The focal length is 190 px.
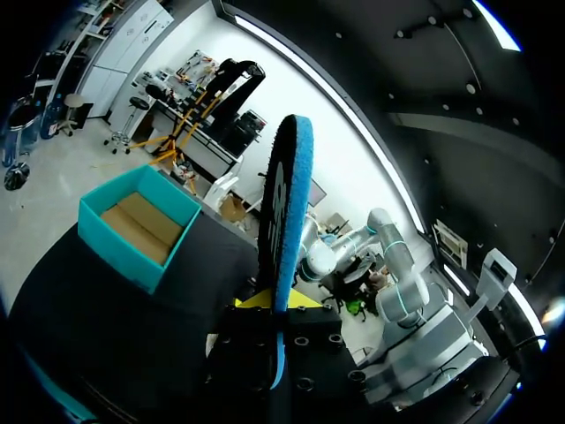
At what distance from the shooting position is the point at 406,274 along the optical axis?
0.481 m

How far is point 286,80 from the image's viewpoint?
245.5cm

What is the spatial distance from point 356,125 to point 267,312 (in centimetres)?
328.3

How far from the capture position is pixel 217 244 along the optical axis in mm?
824

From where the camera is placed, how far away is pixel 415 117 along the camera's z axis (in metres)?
1.768

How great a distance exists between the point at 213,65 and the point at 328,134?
92.73 inches

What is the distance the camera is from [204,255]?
696 mm

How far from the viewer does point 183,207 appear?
67.0cm

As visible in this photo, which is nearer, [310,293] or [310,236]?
[310,236]

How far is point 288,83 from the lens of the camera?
8.129 feet

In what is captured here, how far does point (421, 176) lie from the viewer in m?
2.929

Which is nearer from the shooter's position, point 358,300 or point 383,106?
point 383,106

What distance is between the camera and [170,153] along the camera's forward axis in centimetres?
195.3

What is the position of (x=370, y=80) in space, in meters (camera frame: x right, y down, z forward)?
(1.434, -2.181, 2.149)

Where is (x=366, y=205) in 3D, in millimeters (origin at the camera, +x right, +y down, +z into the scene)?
(1783, -235, 3591)

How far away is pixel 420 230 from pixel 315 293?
317.9 centimetres

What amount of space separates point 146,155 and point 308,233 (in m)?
2.699

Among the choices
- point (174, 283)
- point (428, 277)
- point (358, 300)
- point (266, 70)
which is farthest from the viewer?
point (428, 277)

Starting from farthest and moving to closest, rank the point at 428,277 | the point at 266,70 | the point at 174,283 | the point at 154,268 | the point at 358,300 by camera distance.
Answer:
1. the point at 428,277
2. the point at 358,300
3. the point at 266,70
4. the point at 174,283
5. the point at 154,268

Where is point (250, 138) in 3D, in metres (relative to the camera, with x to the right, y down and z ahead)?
(-0.435, -1.111, 2.459)

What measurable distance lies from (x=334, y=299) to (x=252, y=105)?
3.632 metres

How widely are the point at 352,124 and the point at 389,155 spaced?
2.845 ft

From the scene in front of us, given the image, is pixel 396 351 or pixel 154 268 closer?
pixel 154 268
